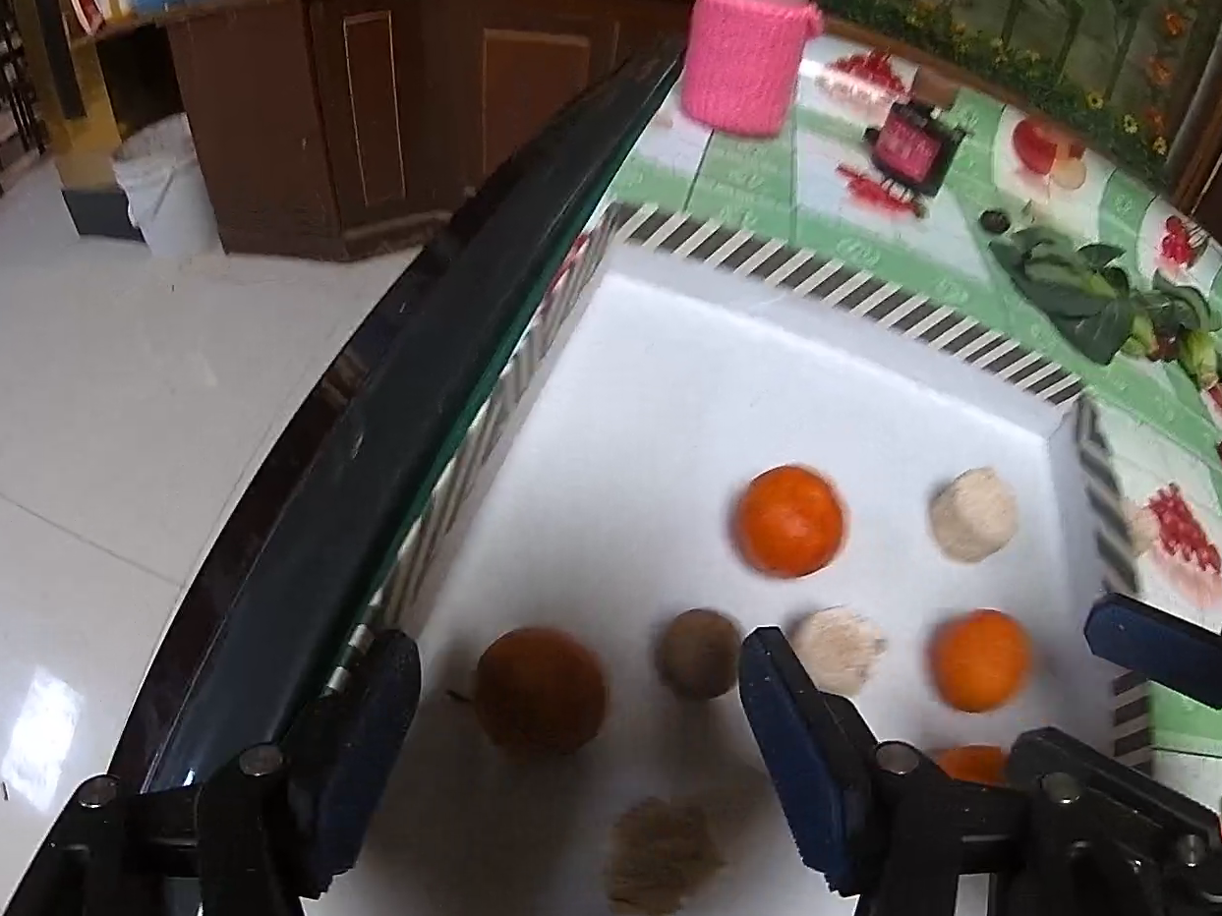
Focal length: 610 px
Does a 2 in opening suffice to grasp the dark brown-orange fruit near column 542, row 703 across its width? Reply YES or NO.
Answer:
YES
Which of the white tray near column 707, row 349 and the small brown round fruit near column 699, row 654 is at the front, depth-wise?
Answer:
The small brown round fruit
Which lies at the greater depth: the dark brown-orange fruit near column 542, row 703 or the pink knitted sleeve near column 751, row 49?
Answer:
The pink knitted sleeve
